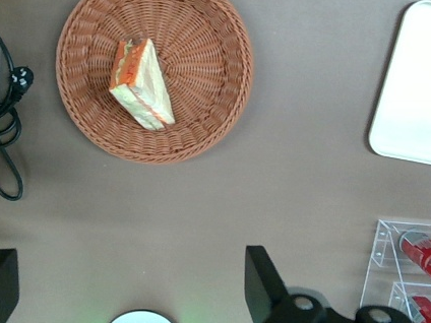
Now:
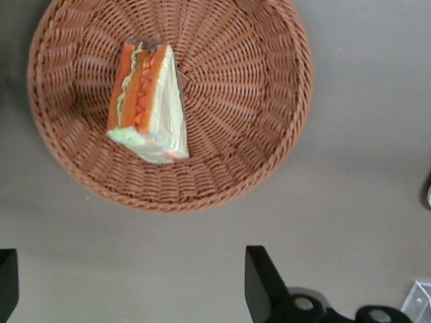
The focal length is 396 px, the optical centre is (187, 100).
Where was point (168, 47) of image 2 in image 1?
[148, 39]
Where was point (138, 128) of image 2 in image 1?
[128, 84]
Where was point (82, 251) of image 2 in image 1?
[104, 211]
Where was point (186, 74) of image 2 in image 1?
[165, 60]
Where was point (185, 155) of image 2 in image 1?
[171, 120]
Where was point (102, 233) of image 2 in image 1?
[118, 194]
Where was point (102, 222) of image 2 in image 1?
[117, 185]
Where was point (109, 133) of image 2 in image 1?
[111, 91]
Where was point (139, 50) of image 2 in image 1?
[130, 45]
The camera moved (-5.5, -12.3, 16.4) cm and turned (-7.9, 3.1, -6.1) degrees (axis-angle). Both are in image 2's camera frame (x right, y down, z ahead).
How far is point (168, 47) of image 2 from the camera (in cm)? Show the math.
Match in image 1: (148, 39)
Lens distortion: small
With the camera's turn undone = (148, 39) rotated by (7.9, -3.1, 6.1) degrees = (135, -24)
Parallax in y = -24 − 47 = -71 px
Pixels from centre = -24 − 100 = -124 px
Depth = (focal length × move down − pixels from centre × move ahead) ÷ parallax = (396 × (-12.3) − (-124) × 16.4) ÷ (-71) = (-4870.8 − (-2033.6)) ÷ (-71) = -2837.2 ÷ (-71) = 40.0 cm
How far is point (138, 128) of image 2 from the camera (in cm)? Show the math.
Match in image 1: (128, 84)
Lens distortion: small
With the camera's turn undone = (128, 84) rotated by (7.9, -3.1, 6.1) degrees = (110, 21)
Parallax in y = 21 − 128 = -107 px
Pixels from centre = 21 − 100 = -79 px
Depth = (focal length × move down − pixels from centre × move ahead) ÷ parallax = (396 × (-12.3) − (-79) × 16.4) ÷ (-107) = (-4870.8 − (-1295.6)) ÷ (-107) = -3575.2 ÷ (-107) = 33.4 cm
